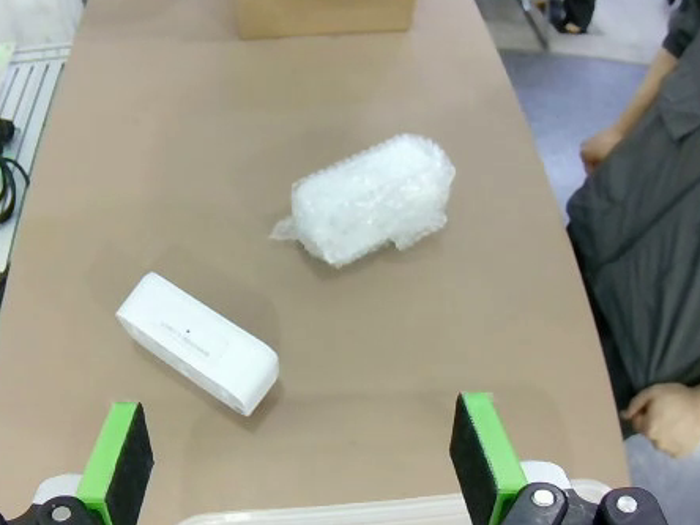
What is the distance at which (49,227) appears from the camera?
550 millimetres

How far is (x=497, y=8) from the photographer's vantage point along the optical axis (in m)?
2.42

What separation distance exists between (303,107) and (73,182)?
0.28 metres

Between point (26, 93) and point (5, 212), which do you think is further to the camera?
point (26, 93)

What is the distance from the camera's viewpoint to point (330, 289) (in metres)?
0.55

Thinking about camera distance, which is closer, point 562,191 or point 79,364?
point 79,364

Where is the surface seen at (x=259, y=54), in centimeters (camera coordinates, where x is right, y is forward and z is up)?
(-11.5, 71.4, 27.3)

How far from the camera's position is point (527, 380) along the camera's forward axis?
51.9 centimetres

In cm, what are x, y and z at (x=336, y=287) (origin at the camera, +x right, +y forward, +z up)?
(-1.3, 55.0, -2.4)

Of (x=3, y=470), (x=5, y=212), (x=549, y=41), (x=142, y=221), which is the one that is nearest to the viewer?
(x=3, y=470)

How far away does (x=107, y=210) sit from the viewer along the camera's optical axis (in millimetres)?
569

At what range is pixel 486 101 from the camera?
0.71m

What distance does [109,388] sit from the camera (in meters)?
0.47

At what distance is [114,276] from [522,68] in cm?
208.6

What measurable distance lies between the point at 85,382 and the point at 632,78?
2573mm

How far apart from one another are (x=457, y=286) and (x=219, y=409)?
10.10 inches

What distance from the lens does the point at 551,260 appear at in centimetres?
59.1
